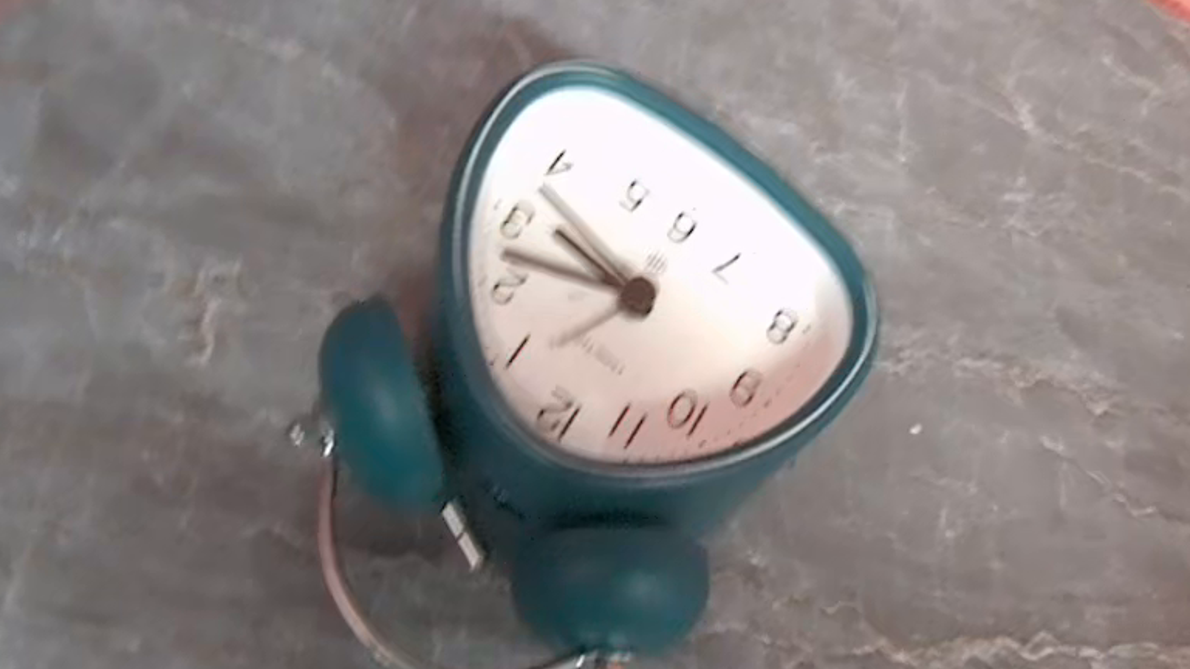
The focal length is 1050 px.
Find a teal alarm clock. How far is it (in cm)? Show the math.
Position in the image: (652, 305)
Opposite edges: (384, 660), (741, 146)
Apparent size = √((741 - 384)² + (660 - 146)²) = 626 px
True size ≈ 11.6 cm
Distance = focal length × true size / apparent size = 1050 × 11.6 / 626 = 19.5 cm
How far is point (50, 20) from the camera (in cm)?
24.0
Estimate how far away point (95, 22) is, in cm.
24.3
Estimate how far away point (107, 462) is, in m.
0.20
